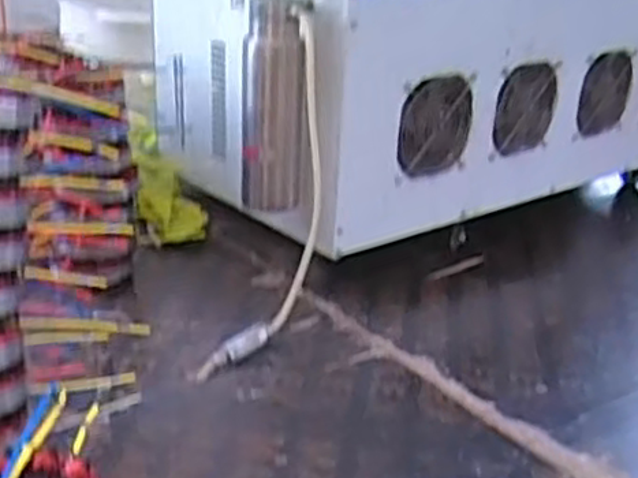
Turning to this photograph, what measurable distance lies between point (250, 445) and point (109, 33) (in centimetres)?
75.7

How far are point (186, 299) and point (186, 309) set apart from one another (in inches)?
0.87

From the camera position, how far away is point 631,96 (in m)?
1.229

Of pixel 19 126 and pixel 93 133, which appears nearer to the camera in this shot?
pixel 19 126

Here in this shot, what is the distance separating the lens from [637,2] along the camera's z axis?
3.801ft

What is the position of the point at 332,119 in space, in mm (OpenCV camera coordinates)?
(14, -121, 916)

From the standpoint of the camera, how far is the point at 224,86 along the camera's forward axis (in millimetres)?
1047

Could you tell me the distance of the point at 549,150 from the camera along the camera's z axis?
1.141 metres

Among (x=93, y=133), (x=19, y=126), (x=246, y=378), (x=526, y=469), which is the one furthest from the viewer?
(x=93, y=133)

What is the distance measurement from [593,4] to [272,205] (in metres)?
0.487

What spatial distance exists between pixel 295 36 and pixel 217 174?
268mm

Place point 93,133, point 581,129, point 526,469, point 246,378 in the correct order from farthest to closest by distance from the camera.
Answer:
point 581,129, point 93,133, point 246,378, point 526,469

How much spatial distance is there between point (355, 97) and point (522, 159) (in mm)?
293

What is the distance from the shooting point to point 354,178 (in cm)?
94.3

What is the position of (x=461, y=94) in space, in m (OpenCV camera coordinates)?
(0.159, -0.160, 1.008)

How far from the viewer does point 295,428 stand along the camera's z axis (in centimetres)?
74.3

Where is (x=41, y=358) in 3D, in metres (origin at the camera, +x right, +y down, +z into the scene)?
(-0.255, 0.110, 0.826)

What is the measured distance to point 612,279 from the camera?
43.30 inches

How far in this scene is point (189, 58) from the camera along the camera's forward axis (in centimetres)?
109.1

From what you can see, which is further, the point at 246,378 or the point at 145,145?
the point at 145,145

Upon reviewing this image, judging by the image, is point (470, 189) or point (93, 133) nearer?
point (93, 133)

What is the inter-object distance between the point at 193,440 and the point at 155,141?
0.566 m

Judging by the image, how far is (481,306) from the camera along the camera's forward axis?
3.269 ft
